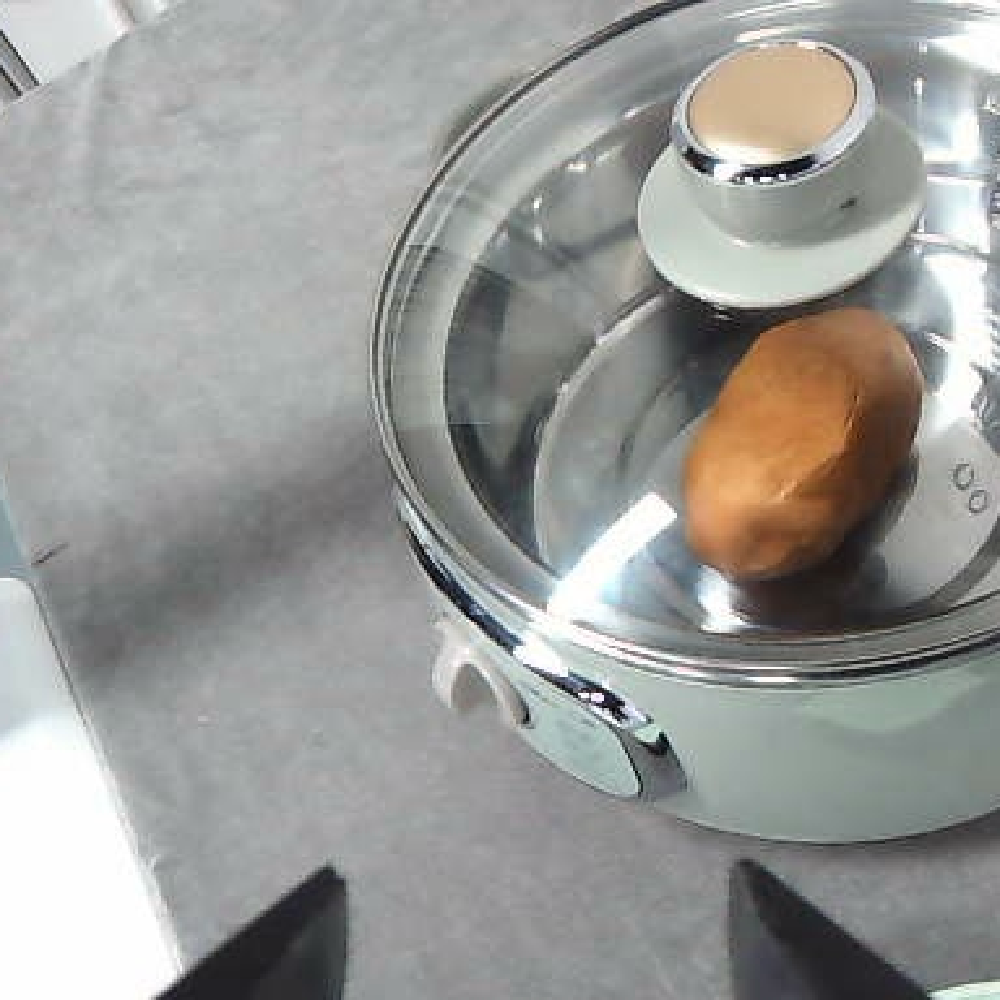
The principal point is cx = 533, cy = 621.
**Question:** What is the position of the potato expressed in the camera frame? Axes: x right, y down, z forward. Answer in inches.
**Answer:** [3.0, -2.0, 13.2]

